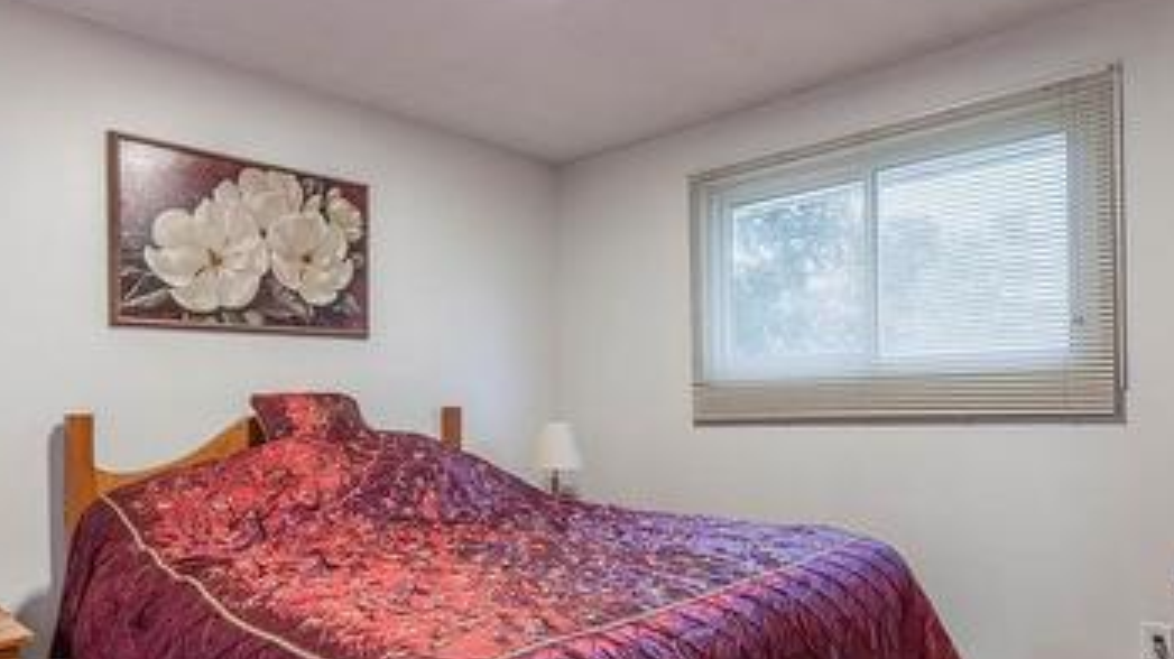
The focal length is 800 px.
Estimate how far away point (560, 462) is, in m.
3.635
